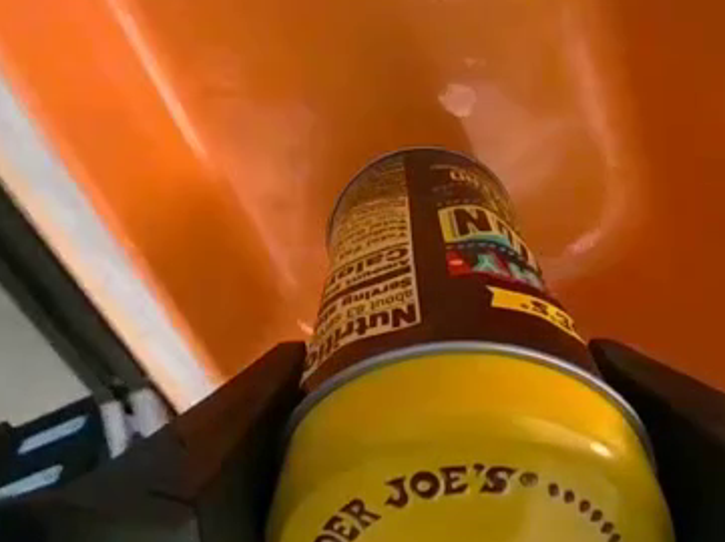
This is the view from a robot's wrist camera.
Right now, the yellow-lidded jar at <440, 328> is 3 cm from the gripper tips.
